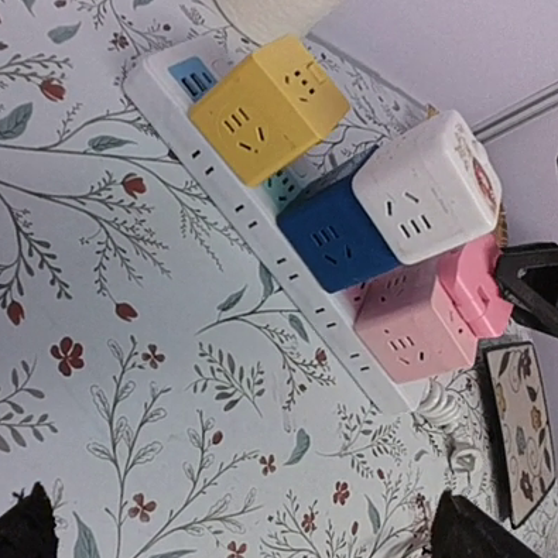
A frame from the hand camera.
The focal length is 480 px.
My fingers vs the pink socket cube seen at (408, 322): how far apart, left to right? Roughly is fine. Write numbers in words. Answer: Right ten centimetres.
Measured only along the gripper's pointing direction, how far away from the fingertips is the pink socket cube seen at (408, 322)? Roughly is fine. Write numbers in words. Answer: Nineteen centimetres.
